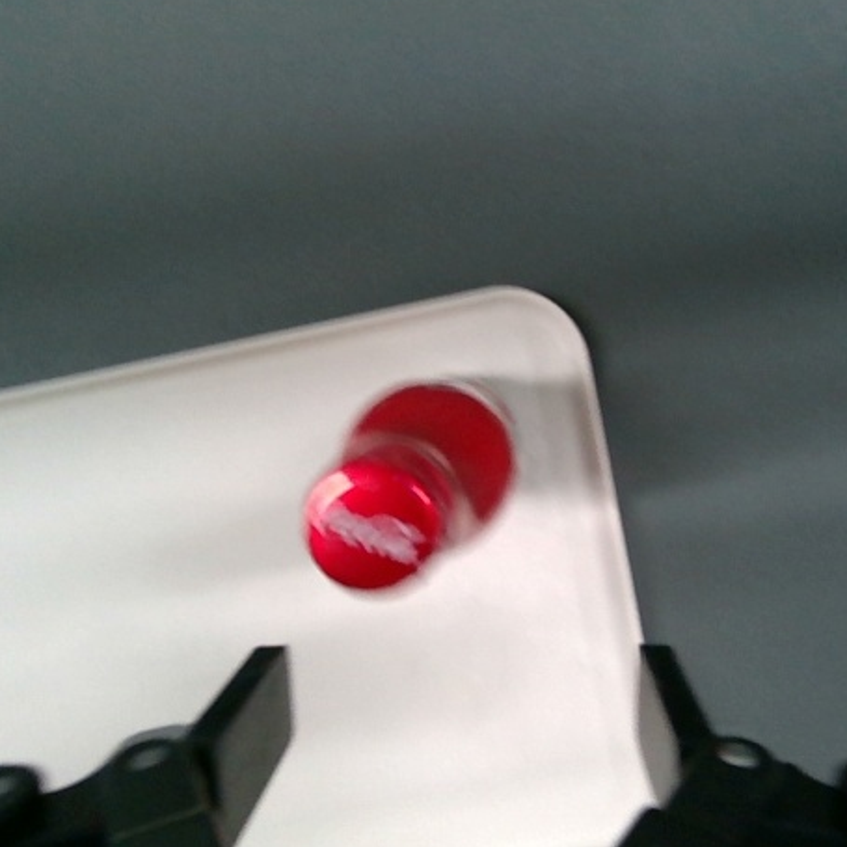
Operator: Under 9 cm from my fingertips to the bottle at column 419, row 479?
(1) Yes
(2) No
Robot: 1
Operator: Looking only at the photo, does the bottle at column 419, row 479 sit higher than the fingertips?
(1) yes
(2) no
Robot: 1
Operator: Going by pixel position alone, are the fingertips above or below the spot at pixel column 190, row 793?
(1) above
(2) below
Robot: 1
